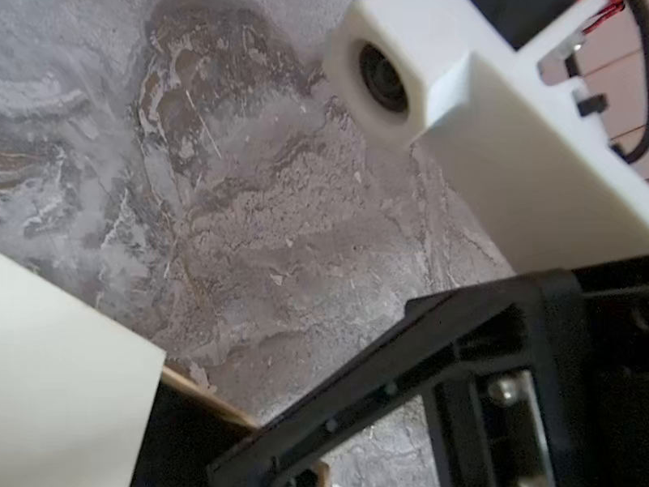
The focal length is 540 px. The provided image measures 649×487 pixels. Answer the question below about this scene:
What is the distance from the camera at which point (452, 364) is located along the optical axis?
0.394ft

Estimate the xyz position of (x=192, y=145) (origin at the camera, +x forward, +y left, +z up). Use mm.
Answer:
(202, 50, 33)

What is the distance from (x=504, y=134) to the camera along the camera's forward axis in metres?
0.129

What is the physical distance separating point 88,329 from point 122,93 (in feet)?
0.323

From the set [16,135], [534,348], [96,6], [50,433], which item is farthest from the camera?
[96,6]

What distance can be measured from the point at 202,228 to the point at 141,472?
0.093 metres

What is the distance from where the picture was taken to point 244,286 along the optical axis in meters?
0.202

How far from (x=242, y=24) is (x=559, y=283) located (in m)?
0.180

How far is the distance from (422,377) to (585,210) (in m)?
0.047

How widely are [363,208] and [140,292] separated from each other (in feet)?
0.488

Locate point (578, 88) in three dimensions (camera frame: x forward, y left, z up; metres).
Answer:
(0.133, -0.052, 0.029)

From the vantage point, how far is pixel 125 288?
0.160 meters

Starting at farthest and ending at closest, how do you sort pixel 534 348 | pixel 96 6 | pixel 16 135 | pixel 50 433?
pixel 96 6, pixel 16 135, pixel 534 348, pixel 50 433

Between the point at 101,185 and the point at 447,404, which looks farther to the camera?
the point at 101,185

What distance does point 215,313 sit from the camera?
0.187 m

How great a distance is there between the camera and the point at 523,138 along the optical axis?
12.7 cm

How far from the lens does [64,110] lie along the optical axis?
16.1cm

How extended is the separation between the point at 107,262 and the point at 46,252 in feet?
0.063

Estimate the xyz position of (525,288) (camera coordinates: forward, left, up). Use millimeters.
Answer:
(119, -40, -10)

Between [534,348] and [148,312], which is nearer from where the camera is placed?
[534,348]

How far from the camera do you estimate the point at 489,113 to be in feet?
0.418

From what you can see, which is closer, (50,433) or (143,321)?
(50,433)

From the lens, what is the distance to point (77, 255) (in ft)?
0.494
